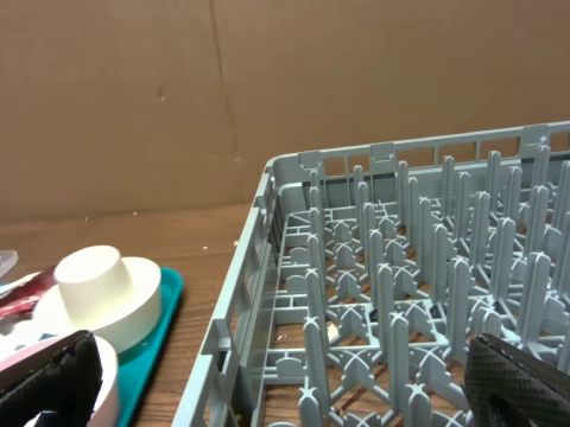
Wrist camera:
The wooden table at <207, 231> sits 57.6 centimeters from the camera.
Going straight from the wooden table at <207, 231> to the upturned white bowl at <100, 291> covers 24.4 centimeters.
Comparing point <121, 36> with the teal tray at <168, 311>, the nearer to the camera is the teal tray at <168, 311>.
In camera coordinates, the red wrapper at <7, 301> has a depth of 39.7 centimeters.
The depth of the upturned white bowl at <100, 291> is 34.0 centimeters.
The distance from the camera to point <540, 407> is 6.9 centimeters.
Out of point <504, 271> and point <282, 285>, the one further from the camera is point <282, 285>.
